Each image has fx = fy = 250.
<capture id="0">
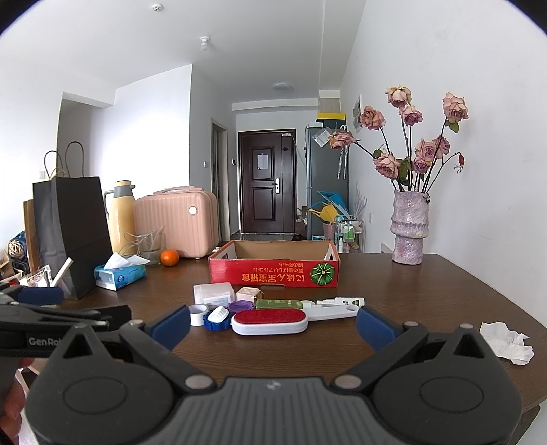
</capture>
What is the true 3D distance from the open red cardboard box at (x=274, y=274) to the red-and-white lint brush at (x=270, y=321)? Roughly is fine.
0.22 m
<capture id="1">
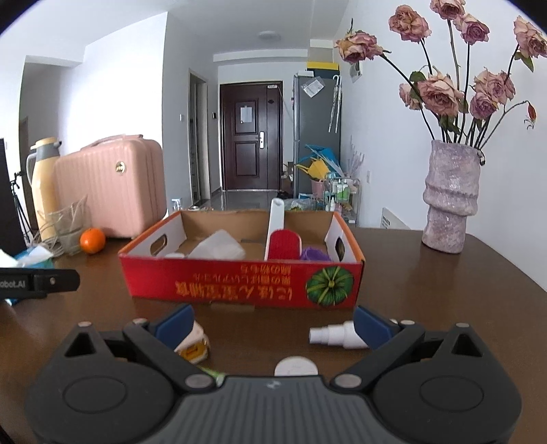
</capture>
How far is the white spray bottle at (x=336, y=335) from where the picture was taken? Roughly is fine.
0.25 m
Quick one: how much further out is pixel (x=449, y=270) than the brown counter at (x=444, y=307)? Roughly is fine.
0.10 m
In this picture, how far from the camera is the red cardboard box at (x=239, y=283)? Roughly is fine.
0.31 m
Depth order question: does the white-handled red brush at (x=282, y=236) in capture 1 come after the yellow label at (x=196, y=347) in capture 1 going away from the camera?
yes
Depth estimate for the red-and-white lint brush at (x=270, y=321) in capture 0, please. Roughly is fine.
0.42 m
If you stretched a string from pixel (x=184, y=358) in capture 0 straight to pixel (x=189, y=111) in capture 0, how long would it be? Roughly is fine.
3.22 m
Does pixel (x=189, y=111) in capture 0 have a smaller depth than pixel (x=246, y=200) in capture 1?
yes
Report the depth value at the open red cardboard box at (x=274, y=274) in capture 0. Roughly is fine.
0.63 m
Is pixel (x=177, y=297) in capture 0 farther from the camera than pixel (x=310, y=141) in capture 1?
no
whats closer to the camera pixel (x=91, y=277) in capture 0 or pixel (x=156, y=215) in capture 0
pixel (x=91, y=277) in capture 0
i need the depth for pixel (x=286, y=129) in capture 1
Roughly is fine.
4.34 m
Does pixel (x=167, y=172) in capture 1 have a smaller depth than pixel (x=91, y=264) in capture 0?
no
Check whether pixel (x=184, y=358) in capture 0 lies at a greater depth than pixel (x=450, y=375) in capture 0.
yes
